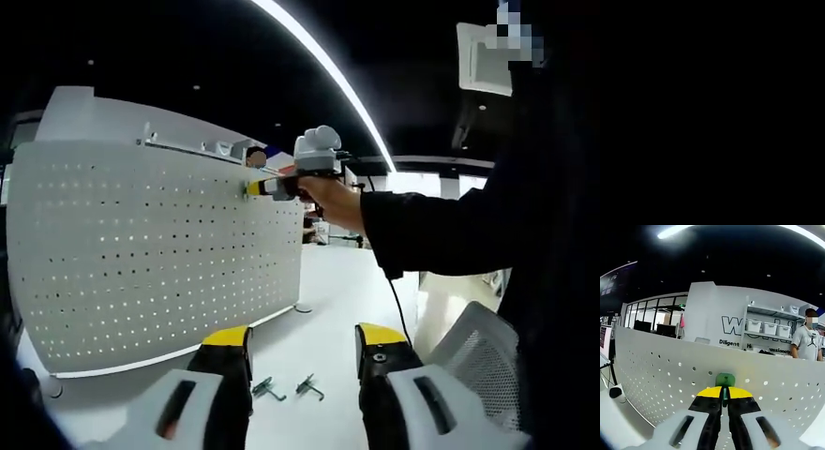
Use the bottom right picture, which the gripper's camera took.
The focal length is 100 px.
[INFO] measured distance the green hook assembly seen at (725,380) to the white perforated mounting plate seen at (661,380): 5.3 in.
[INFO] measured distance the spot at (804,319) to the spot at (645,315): 243.7 in.
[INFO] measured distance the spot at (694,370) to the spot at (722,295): 102.9 in.
